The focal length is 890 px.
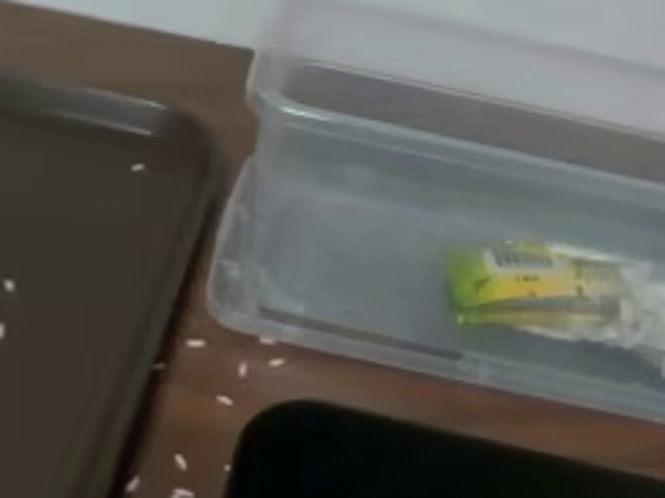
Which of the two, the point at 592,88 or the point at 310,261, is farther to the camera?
the point at 592,88

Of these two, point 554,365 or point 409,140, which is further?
point 554,365

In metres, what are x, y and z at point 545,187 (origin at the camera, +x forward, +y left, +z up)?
(0.336, -0.080, 0.024)

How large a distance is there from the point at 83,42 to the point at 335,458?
373 millimetres

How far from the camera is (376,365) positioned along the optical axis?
14.58 inches

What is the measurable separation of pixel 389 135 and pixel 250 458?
119mm

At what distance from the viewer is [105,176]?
43.6cm

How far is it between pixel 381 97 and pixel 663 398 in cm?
18.8

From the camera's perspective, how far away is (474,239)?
372 mm

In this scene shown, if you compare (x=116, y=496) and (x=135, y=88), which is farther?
(x=135, y=88)

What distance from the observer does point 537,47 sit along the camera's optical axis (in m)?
0.44

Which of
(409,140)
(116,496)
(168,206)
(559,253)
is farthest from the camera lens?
(168,206)

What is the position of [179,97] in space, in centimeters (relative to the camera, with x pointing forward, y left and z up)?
(52.6, 9.2, 9.2)

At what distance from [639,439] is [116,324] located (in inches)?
8.44

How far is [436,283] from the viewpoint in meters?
0.38

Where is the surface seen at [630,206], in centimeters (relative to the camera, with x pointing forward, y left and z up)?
(35.7, -11.8, 1.7)

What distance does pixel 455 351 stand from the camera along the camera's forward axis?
14.69 inches

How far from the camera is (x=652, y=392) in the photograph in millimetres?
375

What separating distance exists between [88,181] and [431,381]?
190 mm

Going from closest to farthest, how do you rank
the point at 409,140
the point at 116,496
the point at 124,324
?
the point at 116,496
the point at 409,140
the point at 124,324

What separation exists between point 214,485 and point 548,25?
405 mm

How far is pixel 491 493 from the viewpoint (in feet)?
0.96

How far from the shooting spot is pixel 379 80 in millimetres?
429
